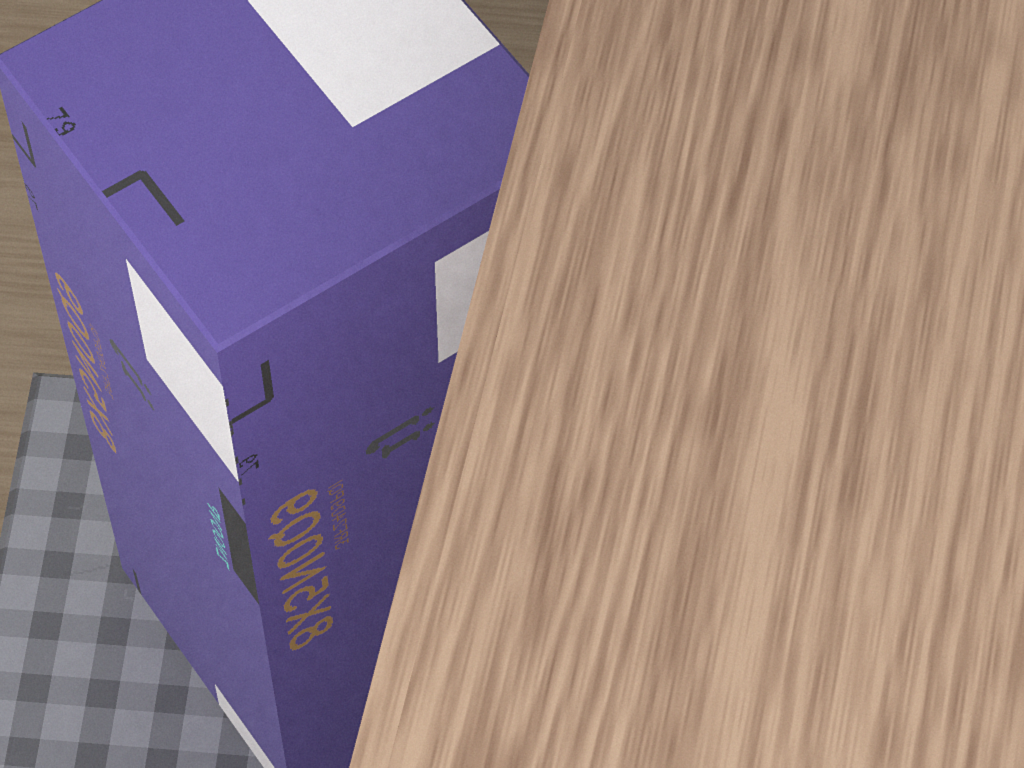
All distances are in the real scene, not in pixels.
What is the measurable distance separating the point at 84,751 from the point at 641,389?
1.038 ft

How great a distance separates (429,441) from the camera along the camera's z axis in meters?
0.516

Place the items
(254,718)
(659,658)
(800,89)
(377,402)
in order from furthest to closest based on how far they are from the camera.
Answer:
1. (254,718)
2. (377,402)
3. (800,89)
4. (659,658)

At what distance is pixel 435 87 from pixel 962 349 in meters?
0.161

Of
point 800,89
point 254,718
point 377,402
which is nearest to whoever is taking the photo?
point 800,89

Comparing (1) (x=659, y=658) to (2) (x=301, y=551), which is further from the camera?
(2) (x=301, y=551)

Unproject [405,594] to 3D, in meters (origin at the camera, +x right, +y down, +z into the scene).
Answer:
(-0.012, 0.023, 0.315)

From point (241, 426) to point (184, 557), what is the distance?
3.96 inches

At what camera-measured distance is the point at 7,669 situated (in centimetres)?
62.5

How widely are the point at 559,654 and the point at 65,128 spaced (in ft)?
0.618

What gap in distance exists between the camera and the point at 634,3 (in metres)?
0.357

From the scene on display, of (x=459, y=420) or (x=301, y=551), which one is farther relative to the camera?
(x=301, y=551)

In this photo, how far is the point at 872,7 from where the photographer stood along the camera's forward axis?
0.356 metres

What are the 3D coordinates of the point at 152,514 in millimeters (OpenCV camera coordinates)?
(-72, 26, 569)

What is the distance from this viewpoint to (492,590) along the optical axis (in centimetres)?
31.5

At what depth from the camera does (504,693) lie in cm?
30.9

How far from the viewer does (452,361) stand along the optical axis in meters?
0.498

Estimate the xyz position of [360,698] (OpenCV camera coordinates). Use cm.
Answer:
(-3.1, 6.4, 58.5)

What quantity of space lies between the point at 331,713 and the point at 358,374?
123mm

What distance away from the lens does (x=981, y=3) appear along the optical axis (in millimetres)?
357

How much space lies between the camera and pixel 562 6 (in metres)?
0.356

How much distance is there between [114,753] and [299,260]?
0.643ft
